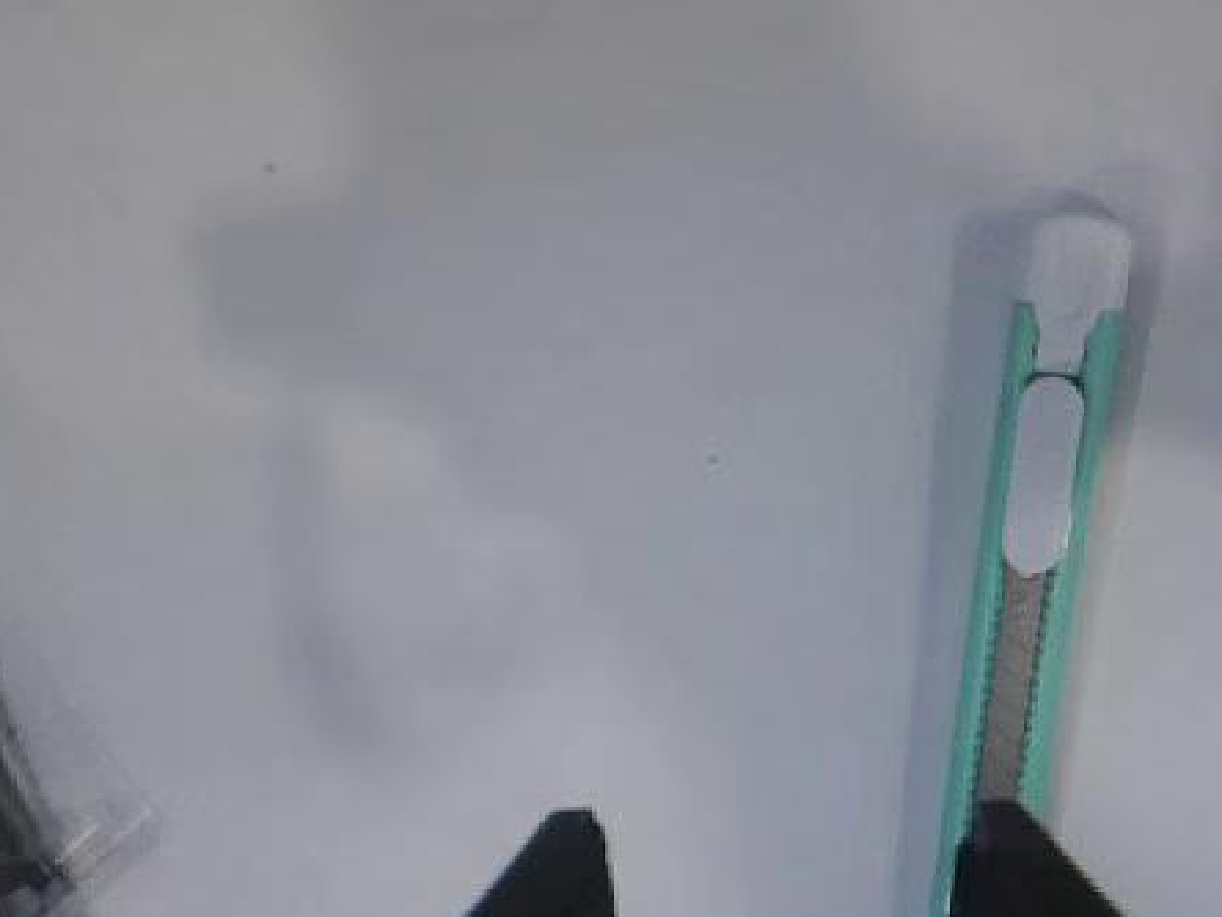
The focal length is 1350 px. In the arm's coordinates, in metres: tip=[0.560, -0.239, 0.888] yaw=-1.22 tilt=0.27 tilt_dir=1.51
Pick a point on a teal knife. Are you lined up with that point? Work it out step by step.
Teal knife: pixel (1033, 607)
Where the gripper would land: (907, 544)
Gap right in the picture ≈ 0.019 m
Gap up in the picture ≈ -0.005 m
Picture right, in the arm's axes = (cos(yaw), sin(yaw)) = (cos(-1.22), sin(-1.22)) = (0.344, -0.939)
Picture up, in the arm's axes = (-sin(yaw), cos(yaw)) = (0.939, 0.344)
Move = gap right × picture right + gap up × picture up = 0.019 × (0.344, -0.939) + (-0.005) × (0.939, 0.344) = (0.002, -0.020) m
Goal = tip + move = (0.560, -0.239) + (0.002, -0.020) = (0.562, -0.259) m
Length of the move = √(0.002² + (-0.020)²) = 0.02010 m
Lined up (within 0.02 m)? 0.02010 ≥ 0.02, so no
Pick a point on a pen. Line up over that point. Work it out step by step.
Pen: pixel (9, 904)
Where the gripper would land: (907, 544)
Gap right in the picture ≈ -0.158 m
Gap up in the picture ≈ -0.074 m
Picture right, in the arm's axes = (cos(yaw), sin(yaw)) = (cos(-1.22), sin(-1.22)) = (0.344, -0.939)
Picture up, in the arm's axes = (-sin(yaw), cos(yaw)) = (0.939, 0.344)
Move = gap right × picture right + gap up × picture up = -0.158 × (0.344, -0.939) + (-0.074) × (0.939, 0.344) = (-0.124, 0.123) m
Goal = tip + move = (0.560, -0.239) + (-0.124, 0.123) = (0.436, -0.116) m
Length of the move = √((-0.124)² + 0.123²) = 0.175 m
Lined up to begin with (within 0.02 m)? 0.175 ≥ 0.02, so no
